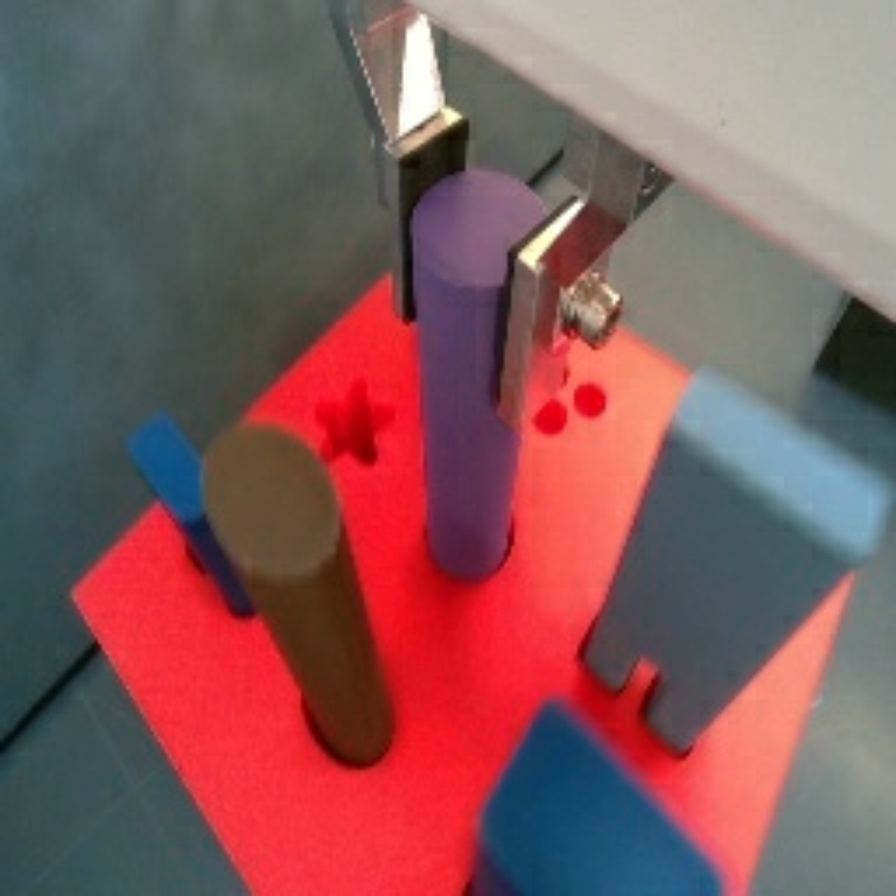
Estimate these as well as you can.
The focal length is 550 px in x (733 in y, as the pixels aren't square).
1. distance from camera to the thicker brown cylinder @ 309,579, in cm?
10.4 cm
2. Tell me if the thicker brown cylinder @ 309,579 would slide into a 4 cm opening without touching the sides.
yes
